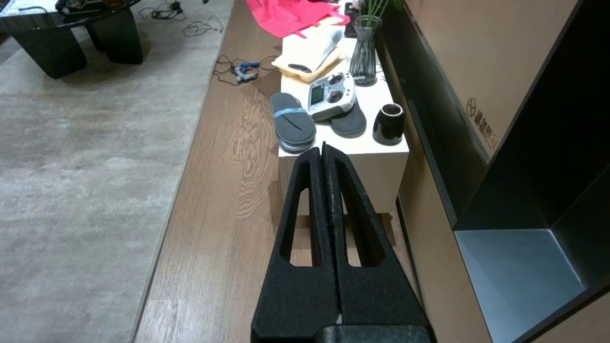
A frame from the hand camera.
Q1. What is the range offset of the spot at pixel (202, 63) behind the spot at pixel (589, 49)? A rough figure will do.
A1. 5 ft

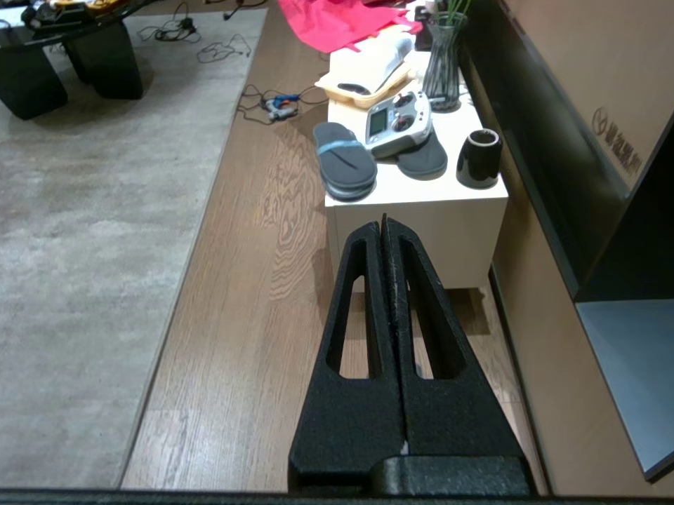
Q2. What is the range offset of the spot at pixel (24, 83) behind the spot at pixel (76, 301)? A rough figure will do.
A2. 2 ft

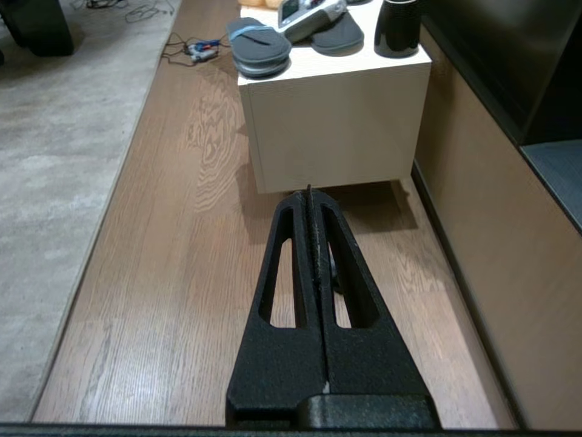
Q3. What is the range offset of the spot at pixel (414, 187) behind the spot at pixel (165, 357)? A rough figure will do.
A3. 1 ft

